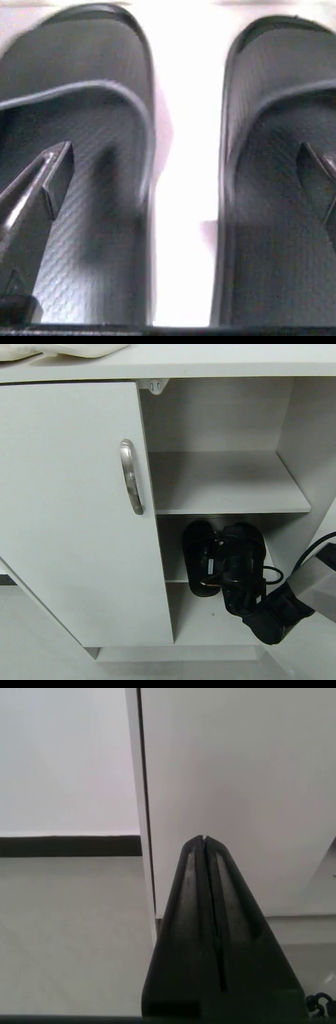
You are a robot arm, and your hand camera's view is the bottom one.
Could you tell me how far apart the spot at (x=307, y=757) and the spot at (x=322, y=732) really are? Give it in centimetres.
2.2

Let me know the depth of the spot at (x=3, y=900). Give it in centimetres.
58.6

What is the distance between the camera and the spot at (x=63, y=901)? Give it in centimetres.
58.3

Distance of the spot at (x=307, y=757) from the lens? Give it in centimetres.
24.3

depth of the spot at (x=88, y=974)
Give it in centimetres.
50.7

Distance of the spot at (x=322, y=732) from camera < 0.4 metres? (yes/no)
Yes.

